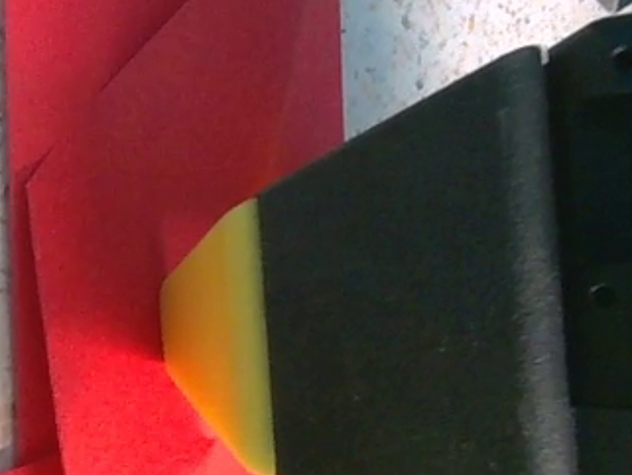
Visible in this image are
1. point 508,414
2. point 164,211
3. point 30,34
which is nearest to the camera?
point 508,414

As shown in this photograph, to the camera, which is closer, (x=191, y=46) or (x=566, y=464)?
(x=566, y=464)

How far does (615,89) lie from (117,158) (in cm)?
7.8

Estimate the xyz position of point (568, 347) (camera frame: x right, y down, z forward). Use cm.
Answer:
(2.8, 1.2, 8.8)

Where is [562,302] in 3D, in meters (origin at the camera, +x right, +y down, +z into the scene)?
(0.027, 0.007, 0.087)

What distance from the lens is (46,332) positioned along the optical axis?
0.375 feet

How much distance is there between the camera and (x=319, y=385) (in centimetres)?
9.2

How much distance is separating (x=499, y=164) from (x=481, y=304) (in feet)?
0.05

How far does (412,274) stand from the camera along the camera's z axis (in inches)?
3.45

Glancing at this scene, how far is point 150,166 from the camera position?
0.438ft

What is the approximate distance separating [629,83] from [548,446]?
4.0 centimetres

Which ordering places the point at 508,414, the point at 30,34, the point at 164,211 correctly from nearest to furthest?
the point at 508,414, the point at 30,34, the point at 164,211

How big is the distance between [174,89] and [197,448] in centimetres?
6.6

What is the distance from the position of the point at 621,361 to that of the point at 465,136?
3.0 cm

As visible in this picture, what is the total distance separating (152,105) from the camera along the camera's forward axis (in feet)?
0.44

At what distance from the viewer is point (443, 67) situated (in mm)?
232

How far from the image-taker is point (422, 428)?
0.09 meters

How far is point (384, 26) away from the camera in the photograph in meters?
0.20

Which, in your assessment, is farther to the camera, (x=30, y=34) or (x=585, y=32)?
(x=30, y=34)

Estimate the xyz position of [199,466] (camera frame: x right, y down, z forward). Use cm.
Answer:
(-2.2, 4.2, 14.0)

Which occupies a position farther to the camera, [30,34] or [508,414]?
[30,34]

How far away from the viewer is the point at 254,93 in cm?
15.6
